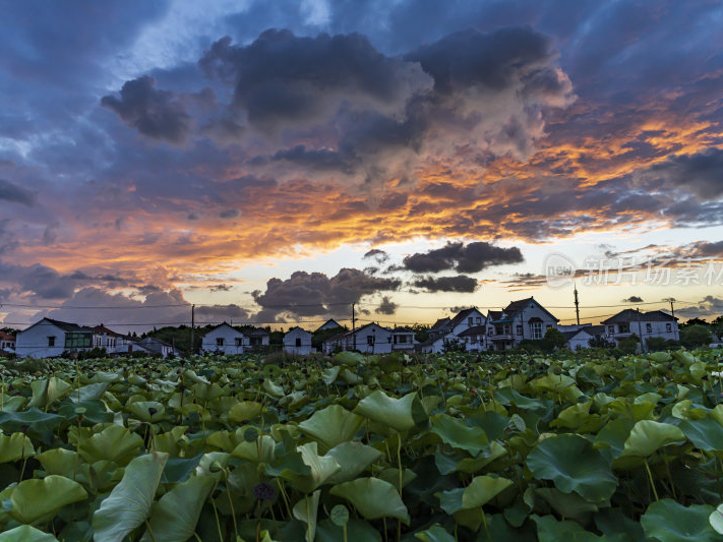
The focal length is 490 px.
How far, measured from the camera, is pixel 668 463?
1560mm

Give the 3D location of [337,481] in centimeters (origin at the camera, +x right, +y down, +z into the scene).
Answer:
(-7, 57, 132)

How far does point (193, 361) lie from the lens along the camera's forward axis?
29.5ft

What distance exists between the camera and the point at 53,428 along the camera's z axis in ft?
7.68

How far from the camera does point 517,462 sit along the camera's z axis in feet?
5.30

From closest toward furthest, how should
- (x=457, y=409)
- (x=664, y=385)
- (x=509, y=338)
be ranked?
(x=457, y=409), (x=664, y=385), (x=509, y=338)

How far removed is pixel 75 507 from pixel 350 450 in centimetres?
90

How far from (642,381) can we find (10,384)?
477cm

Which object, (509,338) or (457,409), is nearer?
(457,409)

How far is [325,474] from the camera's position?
1212mm

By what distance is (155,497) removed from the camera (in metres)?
1.30

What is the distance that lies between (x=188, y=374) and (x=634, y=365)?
3880mm

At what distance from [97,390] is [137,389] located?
802mm

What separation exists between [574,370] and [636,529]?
244 centimetres

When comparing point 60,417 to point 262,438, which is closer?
point 262,438

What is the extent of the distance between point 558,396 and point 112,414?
2258 mm

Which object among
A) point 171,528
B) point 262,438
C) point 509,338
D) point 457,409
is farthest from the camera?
point 509,338

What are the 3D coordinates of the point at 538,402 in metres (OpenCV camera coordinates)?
(0.82, 0.61, 2.28)

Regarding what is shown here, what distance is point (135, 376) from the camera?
3684mm

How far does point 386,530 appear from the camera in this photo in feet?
4.59

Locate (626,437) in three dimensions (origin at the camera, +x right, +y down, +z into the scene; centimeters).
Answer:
(81, 51, 150)

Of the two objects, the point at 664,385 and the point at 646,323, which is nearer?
the point at 664,385

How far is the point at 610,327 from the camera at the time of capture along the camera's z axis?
72.8m
